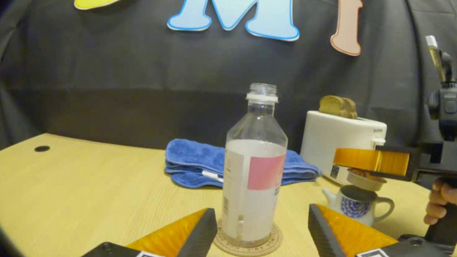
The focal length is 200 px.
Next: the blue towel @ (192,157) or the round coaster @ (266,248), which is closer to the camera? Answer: round coaster
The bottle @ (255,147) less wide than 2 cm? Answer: no
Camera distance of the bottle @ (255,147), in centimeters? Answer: 16.7
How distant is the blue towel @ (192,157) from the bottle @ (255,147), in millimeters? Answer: 279
